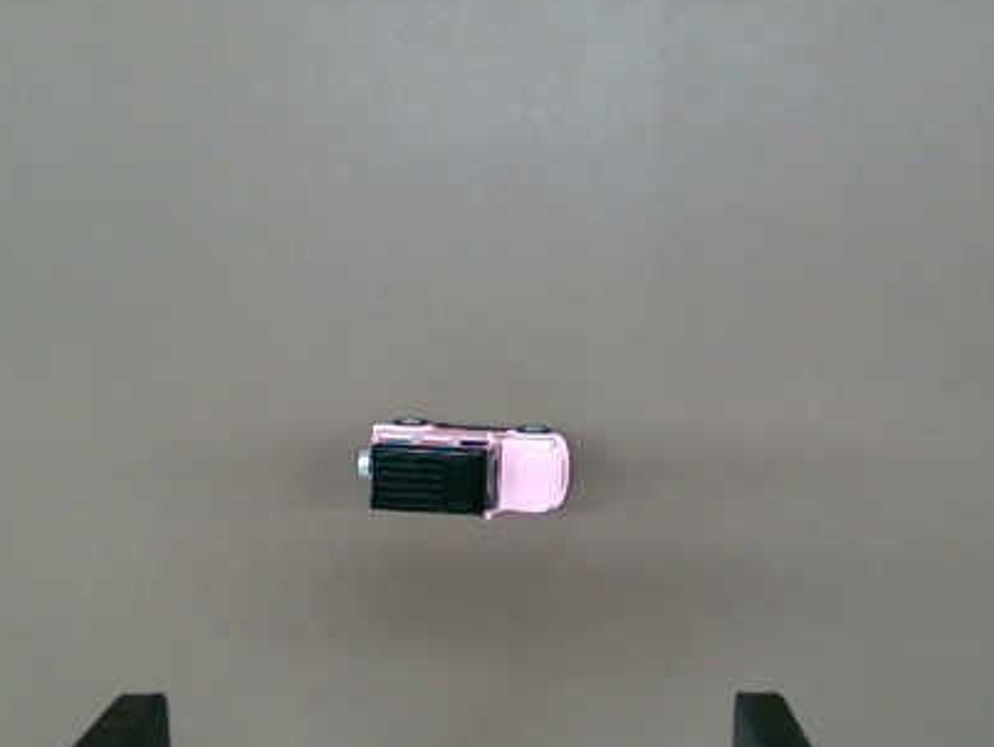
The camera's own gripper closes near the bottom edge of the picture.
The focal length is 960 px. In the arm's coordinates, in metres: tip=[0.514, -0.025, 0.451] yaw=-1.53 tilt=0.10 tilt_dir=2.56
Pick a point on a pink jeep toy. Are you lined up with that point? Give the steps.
Pink jeep toy: at (466, 473)
Spot straight below the gripper: (539, 328)
Gap right in the picture ≈ -0.044 m
Gap up in the picture ≈ -0.080 m
Picture right, in the arm's axes = (cos(yaw), sin(yaw)) = (cos(-1.53), sin(-1.53)) = (0.041, -0.999)
Picture up, in the arm's axes = (-sin(yaw), cos(yaw)) = (0.999, 0.041)
Move = gap right × picture right + gap up × picture up = -0.044 × (0.041, -0.999) + (-0.080) × (0.999, 0.041) = (-0.082, 0.041) m
Goal = tip + move = (0.514, -0.025) + (-0.082, 0.041) = (0.432, 0.016) m
Length of the move = √((-0.082)² + 0.041²) = 0.092 m
Lined up (within 0.02 m)? 0.092 ≥ 0.02, so no
